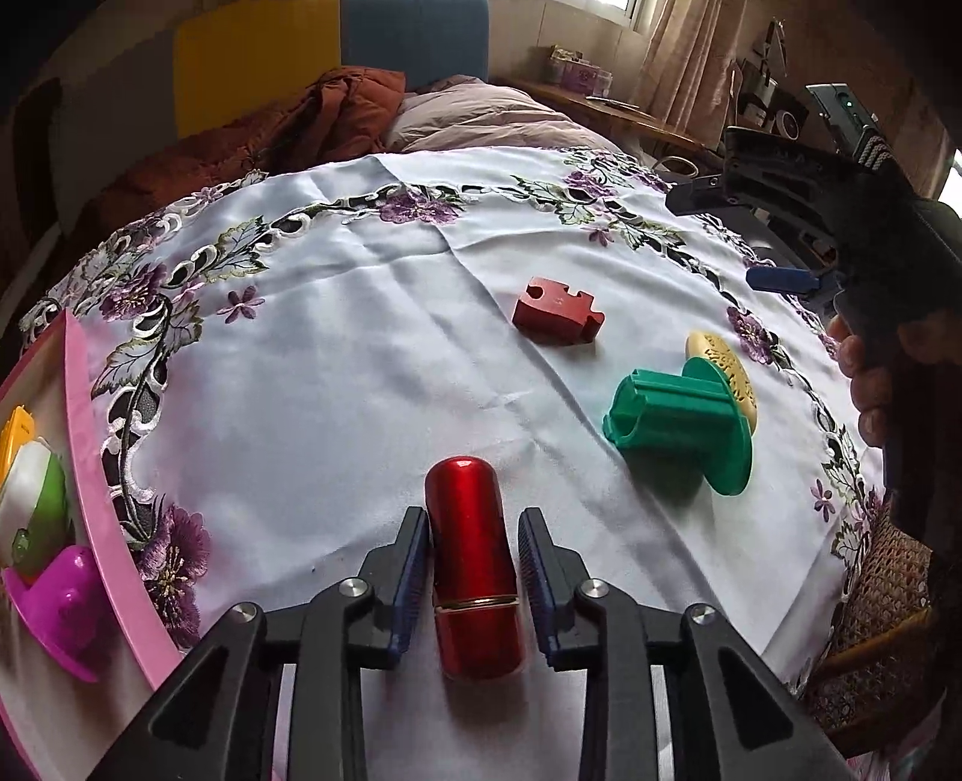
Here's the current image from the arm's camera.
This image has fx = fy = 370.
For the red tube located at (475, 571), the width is 2.4 centimeters.
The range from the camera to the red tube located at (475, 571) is 10.1 centimeters.
